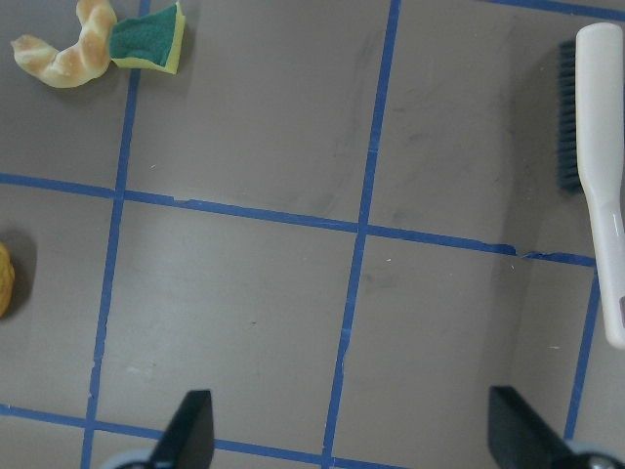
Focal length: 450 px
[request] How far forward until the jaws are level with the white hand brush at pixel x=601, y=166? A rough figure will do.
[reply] 24 centimeters
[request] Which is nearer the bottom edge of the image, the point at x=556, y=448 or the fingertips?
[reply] the point at x=556, y=448
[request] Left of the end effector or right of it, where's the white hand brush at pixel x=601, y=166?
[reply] right
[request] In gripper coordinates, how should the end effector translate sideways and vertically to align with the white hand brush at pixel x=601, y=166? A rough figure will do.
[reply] right 23 centimeters, up 10 centimeters
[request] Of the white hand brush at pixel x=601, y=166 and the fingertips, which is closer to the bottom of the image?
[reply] the fingertips
